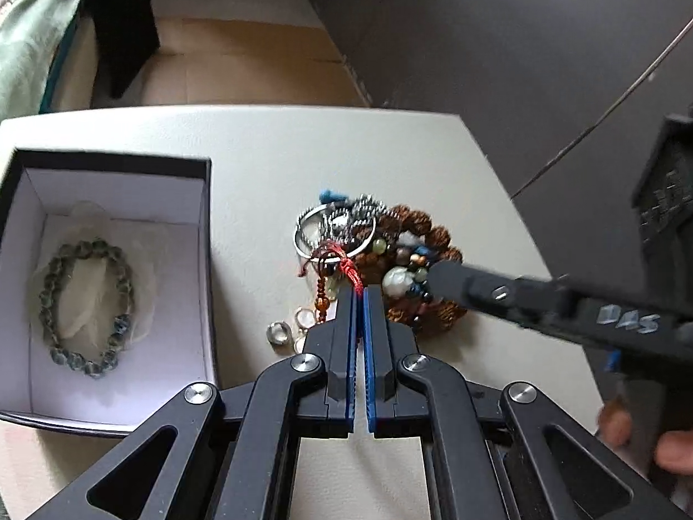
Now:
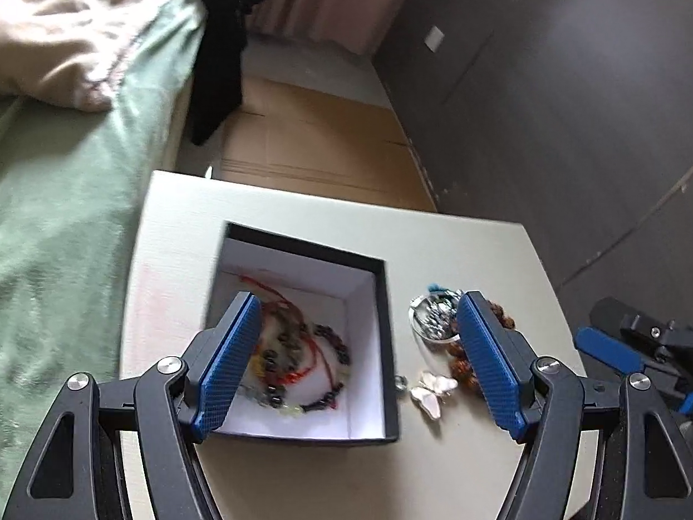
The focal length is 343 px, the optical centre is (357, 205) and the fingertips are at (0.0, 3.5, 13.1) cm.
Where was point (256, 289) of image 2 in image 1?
[77, 230]
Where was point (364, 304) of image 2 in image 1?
[196, 226]
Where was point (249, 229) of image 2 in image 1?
[42, 151]
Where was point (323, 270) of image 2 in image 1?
[144, 187]
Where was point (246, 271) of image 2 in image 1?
[66, 208]
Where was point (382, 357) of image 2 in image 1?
[209, 296]
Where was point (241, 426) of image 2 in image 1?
[67, 409]
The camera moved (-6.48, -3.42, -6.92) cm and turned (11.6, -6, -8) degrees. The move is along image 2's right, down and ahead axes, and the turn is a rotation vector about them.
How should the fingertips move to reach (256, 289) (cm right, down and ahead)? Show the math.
In image 1: (77, 230)
Lens distortion: too large to triangulate
Estimated depth ≈ 21.7 cm
Right of the camera ≈ -6.7 cm
Down from the camera ≈ 5.6 cm
From the fingertips = (right, down, depth) - fingertips = (-6.7, 5.6, 21.7) - (0.0, 3.5, 13.1) = (-6.7, 2.1, 8.6) cm
Between the fingers? no
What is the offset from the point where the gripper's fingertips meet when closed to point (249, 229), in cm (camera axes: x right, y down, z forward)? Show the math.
In image 1: (42, 151)
Lens distortion: too large to triangulate
Estimated depth ≈ 19.0 cm
Right of the camera ≈ -6.2 cm
Down from the camera ≈ 1.3 cm
From the fingertips = (right, down, depth) - fingertips = (-6.2, 1.3, 19.0) - (0.0, 3.5, 13.1) = (-6.2, -2.2, 5.9) cm
Between the fingers? no
